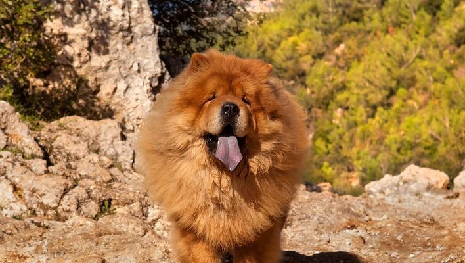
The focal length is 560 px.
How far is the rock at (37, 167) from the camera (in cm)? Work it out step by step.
Opposite edges: (24, 162), (46, 162)
True span: about 23.3 cm
Apparent span = 46 - 24 = 22 px
Depth = focal length * true span / apparent span = 560 * 23.3 / 22 = 593.1 cm
